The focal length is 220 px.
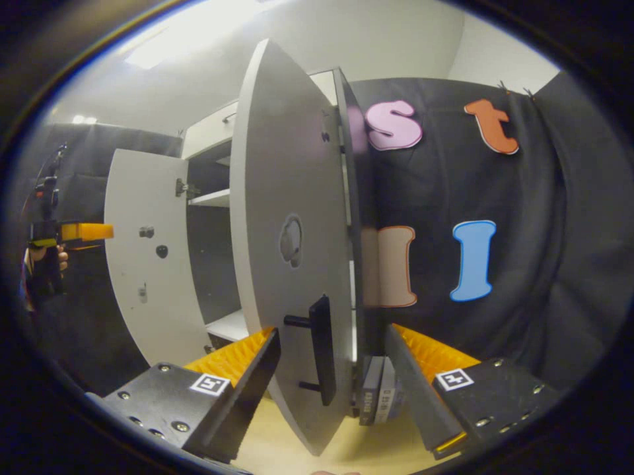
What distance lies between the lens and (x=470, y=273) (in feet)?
1.69

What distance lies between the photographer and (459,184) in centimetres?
51.1

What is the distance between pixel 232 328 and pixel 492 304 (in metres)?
0.85

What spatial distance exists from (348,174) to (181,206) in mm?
484

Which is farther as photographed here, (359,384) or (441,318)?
(441,318)

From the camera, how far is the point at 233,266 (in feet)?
2.44

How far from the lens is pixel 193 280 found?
56.4 cm

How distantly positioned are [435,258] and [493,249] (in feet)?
0.65

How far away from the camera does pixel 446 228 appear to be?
0.54 m

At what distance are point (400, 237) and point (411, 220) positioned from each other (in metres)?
0.07

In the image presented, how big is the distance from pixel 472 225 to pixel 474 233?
0.090 ft

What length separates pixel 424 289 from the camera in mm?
583

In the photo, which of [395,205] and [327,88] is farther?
[395,205]

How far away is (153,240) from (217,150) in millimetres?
325

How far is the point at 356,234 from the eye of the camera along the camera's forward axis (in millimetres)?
333

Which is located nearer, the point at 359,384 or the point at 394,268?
the point at 359,384

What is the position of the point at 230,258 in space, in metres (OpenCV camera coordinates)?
(-0.319, 0.085, 0.732)

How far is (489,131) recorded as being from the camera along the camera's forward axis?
1.451 feet

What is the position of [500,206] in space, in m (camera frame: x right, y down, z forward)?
(0.550, -0.113, 0.460)

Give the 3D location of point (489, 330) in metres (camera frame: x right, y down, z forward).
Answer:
(0.587, 0.360, 0.485)

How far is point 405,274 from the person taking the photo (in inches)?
23.81
